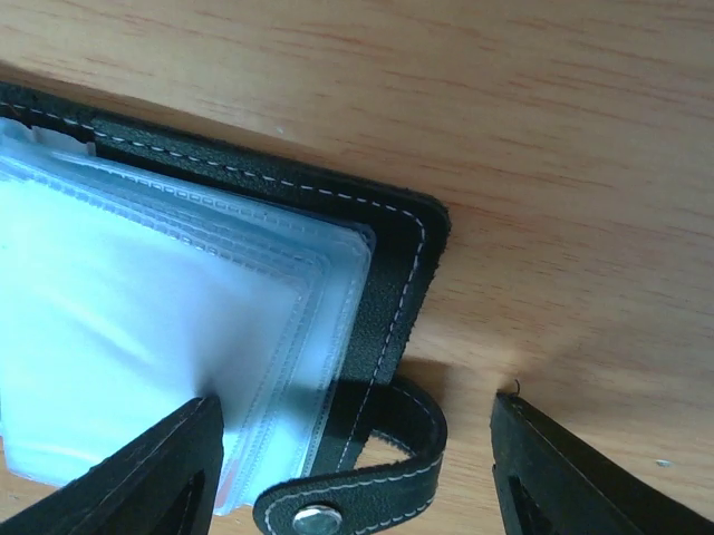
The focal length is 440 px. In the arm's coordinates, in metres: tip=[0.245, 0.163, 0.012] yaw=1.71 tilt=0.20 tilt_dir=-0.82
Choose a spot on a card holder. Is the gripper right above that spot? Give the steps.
Card holder: at (375, 498)
Spot straight below the gripper: (356, 419)
Offset right in the image ≈ 0.006 m
Offset up in the image ≈ -0.004 m
Image right, in the arm's axes = (cos(yaw), sin(yaw)) = (cos(1.71), sin(1.71)) = (-0.139, 0.990)
Image up, in the arm's axes = (-sin(yaw), cos(yaw)) = (-0.990, -0.139)
Move = offset right × image right + offset up × image up = 0.006 × (-0.139, 0.990) + (-0.004) × (-0.990, -0.139) = (0.003, 0.006) m
New position = tip + move = (0.245, 0.163) + (0.003, 0.006) = (0.248, 0.169) m
Length of the move = √(0.003² + 0.006²) = 0.007 m
Lined up (within 0.02 m)? 0.007 < 0.02, so yes
